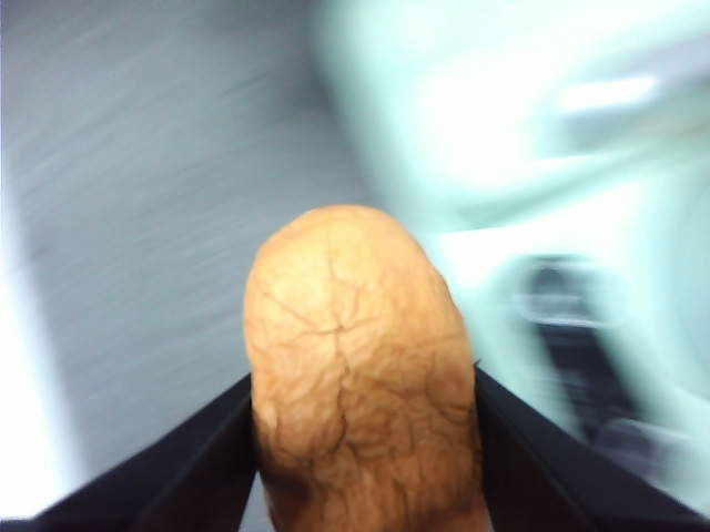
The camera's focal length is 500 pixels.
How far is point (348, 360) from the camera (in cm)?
9.5
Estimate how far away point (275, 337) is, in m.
0.099
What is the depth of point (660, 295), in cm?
24.6
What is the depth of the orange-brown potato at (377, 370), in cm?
10.5
